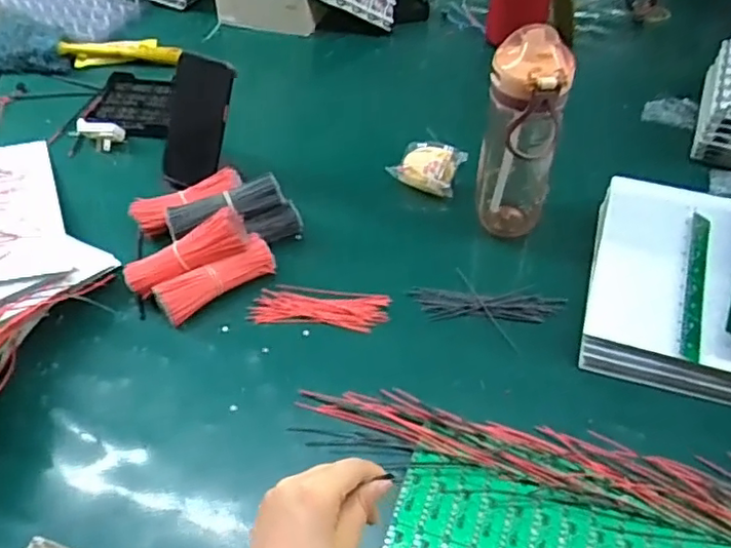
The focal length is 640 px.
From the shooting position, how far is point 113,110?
0.85m

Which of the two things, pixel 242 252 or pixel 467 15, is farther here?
pixel 467 15

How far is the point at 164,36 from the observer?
3.308ft

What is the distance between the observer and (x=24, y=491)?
52.1 cm

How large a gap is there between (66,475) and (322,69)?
0.74 metres

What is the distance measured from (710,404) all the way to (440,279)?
26.3cm

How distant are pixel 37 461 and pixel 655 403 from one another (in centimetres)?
52.0

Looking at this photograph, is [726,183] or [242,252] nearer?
[242,252]

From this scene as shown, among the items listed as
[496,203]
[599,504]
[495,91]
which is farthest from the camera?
[496,203]

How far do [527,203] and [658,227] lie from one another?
0.13 meters

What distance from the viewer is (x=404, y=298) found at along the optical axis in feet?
2.11

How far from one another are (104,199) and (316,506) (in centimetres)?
53.4

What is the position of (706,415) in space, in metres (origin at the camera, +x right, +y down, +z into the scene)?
(0.287, 0.119, 0.540)

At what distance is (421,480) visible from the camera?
50.8 cm

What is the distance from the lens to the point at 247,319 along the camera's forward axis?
630 millimetres

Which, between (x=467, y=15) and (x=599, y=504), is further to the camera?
(x=467, y=15)

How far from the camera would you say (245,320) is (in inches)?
24.79

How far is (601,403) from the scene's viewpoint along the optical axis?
1.789 ft

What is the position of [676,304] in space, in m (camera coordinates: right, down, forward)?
(0.275, 0.027, 0.569)

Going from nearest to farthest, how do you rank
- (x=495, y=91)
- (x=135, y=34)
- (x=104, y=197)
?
(x=495, y=91) < (x=104, y=197) < (x=135, y=34)

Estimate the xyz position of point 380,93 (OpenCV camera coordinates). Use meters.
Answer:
(0.023, -0.282, 1.005)

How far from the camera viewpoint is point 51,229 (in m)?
0.66

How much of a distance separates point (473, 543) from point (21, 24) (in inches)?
36.12
